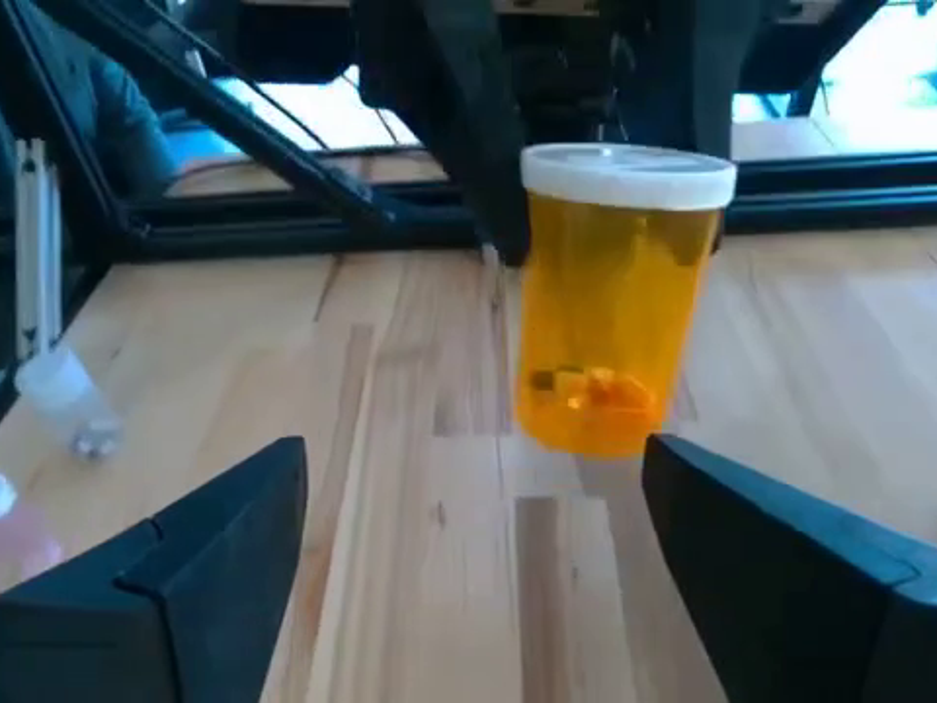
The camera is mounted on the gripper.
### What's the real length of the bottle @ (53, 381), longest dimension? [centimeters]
7.1 cm

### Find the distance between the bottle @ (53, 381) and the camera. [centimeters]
32.9 cm

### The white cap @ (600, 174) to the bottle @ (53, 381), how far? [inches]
12.3 in

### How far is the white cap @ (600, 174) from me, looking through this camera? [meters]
0.121 m

